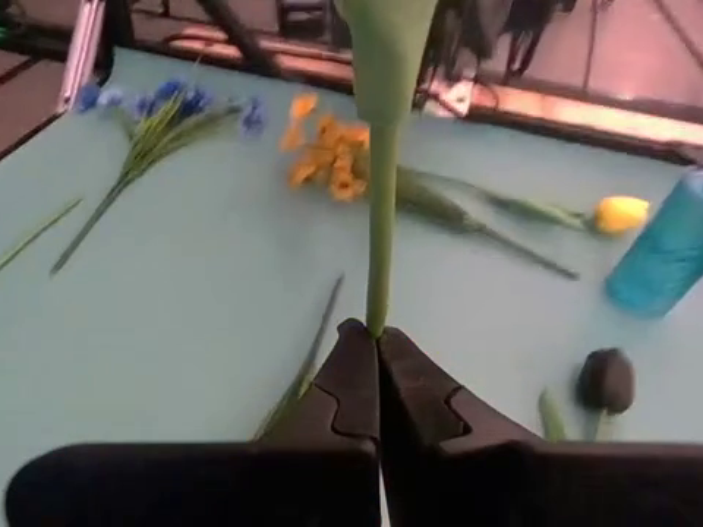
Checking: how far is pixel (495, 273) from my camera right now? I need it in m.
0.429 m
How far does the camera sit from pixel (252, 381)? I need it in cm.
33.1 cm
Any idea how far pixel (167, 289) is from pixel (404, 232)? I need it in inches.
8.7 in
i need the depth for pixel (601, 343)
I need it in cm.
38.5 cm
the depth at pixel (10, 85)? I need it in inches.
87.1 in
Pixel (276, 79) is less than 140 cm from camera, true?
yes
